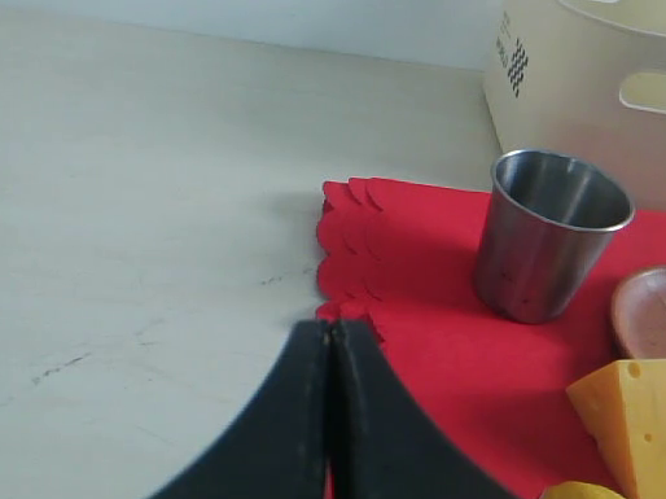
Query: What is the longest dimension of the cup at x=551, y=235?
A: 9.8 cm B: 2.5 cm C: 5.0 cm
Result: A
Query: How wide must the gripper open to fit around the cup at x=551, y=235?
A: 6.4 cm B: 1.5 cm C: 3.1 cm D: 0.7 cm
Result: A
